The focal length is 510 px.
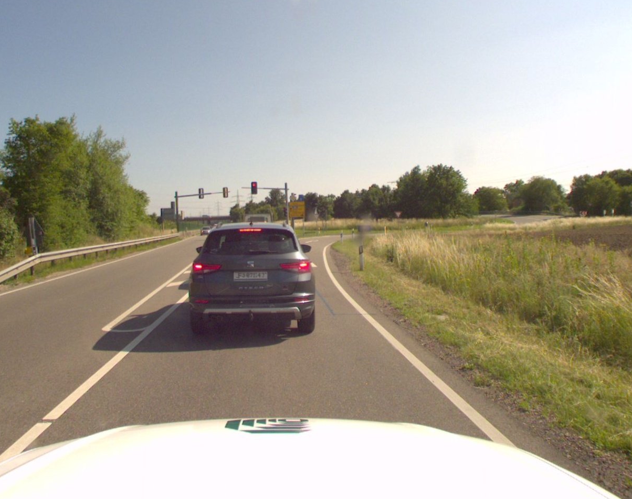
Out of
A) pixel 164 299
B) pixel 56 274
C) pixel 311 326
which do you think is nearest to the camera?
pixel 311 326

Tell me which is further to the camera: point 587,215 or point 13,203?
point 587,215

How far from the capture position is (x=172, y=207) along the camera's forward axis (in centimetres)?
5962

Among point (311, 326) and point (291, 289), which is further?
point (311, 326)

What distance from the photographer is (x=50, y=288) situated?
1263 cm

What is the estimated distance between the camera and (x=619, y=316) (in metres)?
7.02

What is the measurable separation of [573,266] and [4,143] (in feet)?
75.1

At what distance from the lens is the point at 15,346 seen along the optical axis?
21.0 feet

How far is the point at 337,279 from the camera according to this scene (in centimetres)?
1474

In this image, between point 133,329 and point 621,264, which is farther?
point 621,264

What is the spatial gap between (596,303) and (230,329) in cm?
499

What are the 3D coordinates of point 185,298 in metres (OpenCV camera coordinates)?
(-2.89, 1.03, 10.75)

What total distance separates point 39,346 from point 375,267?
13.2 metres

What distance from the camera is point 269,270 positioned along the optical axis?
6787mm

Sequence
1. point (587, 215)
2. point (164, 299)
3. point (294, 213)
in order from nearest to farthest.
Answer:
point (164, 299)
point (294, 213)
point (587, 215)

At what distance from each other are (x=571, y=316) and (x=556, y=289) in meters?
1.04

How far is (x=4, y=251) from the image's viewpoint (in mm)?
18583

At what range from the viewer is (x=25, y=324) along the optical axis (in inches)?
309

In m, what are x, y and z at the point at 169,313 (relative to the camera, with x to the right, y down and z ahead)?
(-2.68, 1.13, 8.91)

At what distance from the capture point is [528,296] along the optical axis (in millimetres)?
9545

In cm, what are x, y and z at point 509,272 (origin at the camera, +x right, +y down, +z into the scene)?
(393, 46, 1116)

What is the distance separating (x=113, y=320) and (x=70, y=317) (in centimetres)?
98

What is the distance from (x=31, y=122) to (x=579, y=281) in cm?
2343
